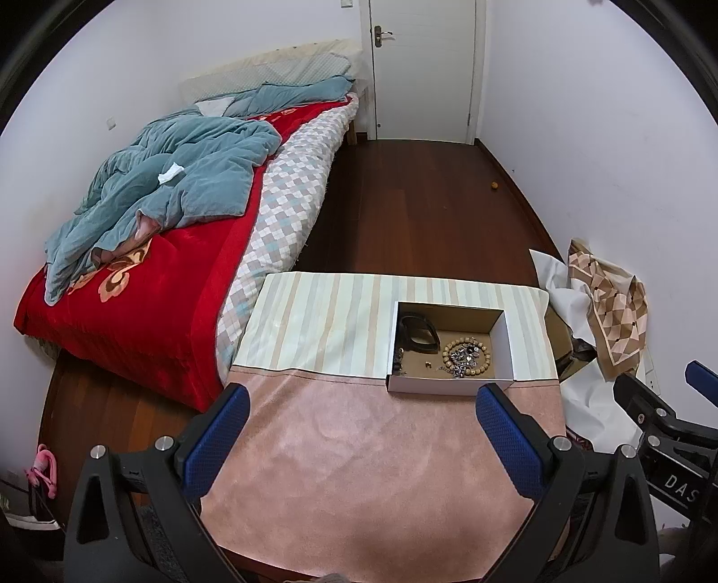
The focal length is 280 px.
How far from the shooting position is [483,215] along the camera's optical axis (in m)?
1.369

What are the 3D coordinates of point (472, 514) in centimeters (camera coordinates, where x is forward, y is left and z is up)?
(27.8, -15.6, -29.3)

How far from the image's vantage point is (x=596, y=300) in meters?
0.705

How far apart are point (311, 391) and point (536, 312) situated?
0.444 meters

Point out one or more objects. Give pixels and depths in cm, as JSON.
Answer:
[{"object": "crumpled teal quilt", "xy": [180, 180], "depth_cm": 62.5}]

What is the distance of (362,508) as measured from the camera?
29.9 centimetres

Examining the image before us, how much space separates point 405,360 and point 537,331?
26.5 centimetres

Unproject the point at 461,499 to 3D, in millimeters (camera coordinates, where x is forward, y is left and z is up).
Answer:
(295, -140, -272)

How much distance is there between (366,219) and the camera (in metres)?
1.360

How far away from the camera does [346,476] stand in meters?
0.328

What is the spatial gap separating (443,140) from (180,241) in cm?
224.5

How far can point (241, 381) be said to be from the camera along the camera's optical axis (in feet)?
1.371

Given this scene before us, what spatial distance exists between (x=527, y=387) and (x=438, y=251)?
90.5 centimetres

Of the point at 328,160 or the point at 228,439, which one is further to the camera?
the point at 328,160

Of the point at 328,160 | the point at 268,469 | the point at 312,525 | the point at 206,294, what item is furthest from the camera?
the point at 328,160

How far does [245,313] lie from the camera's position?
48.6 centimetres

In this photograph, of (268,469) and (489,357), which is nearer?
(268,469)

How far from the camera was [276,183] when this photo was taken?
0.724 metres
